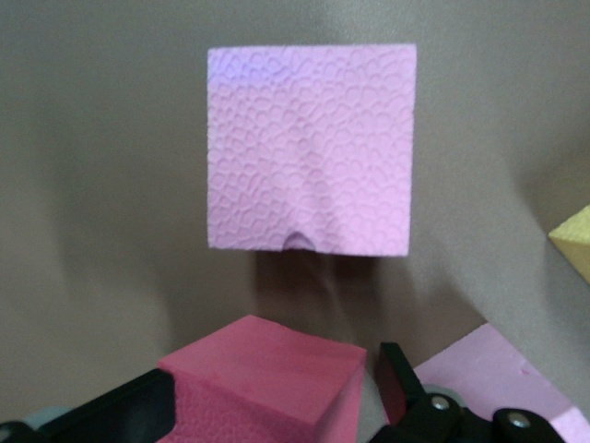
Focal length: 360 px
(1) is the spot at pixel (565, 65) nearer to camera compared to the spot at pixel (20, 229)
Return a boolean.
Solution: True
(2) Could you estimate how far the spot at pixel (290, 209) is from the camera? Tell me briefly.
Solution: Depth: 10.5 cm.
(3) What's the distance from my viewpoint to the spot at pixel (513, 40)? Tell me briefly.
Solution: Around 14.9 cm.
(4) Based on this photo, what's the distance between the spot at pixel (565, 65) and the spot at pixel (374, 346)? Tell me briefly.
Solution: The distance is about 14.6 cm.
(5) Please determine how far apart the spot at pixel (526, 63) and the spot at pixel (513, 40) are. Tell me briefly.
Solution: Estimated: 1.1 cm.
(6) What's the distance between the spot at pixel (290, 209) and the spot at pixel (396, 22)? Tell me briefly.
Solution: Estimated: 10.7 cm.
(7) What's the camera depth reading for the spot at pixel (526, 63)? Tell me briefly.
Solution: It's 14.9 cm away.
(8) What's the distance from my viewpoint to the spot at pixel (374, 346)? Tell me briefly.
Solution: About 16.8 cm.
